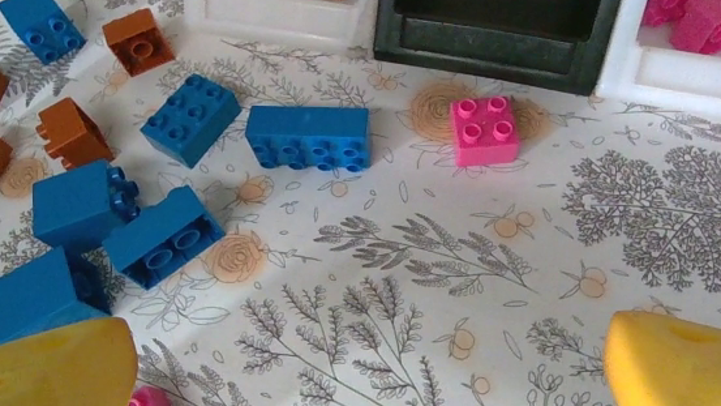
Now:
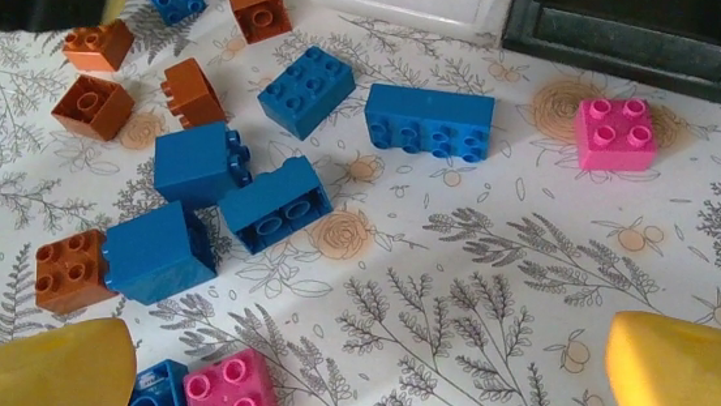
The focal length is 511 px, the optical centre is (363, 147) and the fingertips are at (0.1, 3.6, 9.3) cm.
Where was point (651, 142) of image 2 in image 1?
[513, 135]
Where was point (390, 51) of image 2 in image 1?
[273, 71]
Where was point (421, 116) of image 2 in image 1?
[300, 134]
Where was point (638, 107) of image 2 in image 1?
[499, 104]
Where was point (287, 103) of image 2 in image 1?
[170, 134]
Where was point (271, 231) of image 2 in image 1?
[163, 264]
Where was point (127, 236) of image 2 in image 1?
[6, 290]
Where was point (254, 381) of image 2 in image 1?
out of view
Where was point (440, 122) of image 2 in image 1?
[319, 137]
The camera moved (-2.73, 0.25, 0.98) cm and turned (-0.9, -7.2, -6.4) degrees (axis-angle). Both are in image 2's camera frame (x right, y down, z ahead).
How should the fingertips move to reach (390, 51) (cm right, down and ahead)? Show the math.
Match in image 1: (273, 71)
Lens distortion: small
With the camera's turn undone = (273, 71) rotated by (0.9, 7.2, 6.4) degrees = (347, 58)
Shift in x = 347 - 390 = -43 px
Pixels from centre = 347 - 363 = -16 px
Depth = (focal length × move right - pixels from centre × move ahead) / shift = (511 × (-2.73) - (-16) × 0.98) / (-43) = (-1395.03 - (-15.68)) / (-43) = -1379.35 / (-43) = 32.1 cm
Right of the camera = (x - centre x) × depth / focal length = (390 - 363) × 32.1 / 511 = 1.7 cm
Down from the camera = (y - centre y) × depth / focal length = (51 - 147) × 32.1 / 511 = -6.0 cm
From the fingertips = (right, down, depth) - fingertips = (1.7, -6.0, 32.1) - (0.1, 3.6, 9.3) = (1.6, -9.6, 22.8) cm
Would the fingertips close on that exact spot? no
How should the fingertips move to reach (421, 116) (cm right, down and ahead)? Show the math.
Match in image 1: (300, 134)
Lens distortion: small
With the camera's turn undone = (300, 134) rotated by (0.9, 7.2, 6.4) degrees = (367, 123)
Shift in x = 367 - 421 = -54 px
Pixels from centre = 367 - 363 = 4 px
Depth = (focal length × move right - pixels from centre × move ahead) / shift = (511 × (-2.73) - 4 × 0.98) / (-54) = (-1395.03 - 3.92) / (-54) = -1398.95 / (-54) = 25.9 cm
Right of the camera = (x - centre x) × depth / focal length = (421 - 363) × 25.9 / 511 = 2.9 cm
Down from the camera = (y - centre y) × depth / focal length = (116 - 147) × 25.9 / 511 = -1.6 cm
From the fingertips = (right, down, depth) - fingertips = (2.9, -1.6, 25.9) - (0.1, 3.6, 9.3) = (2.8, -5.2, 16.6) cm
Would the fingertips close on that exact spot? no
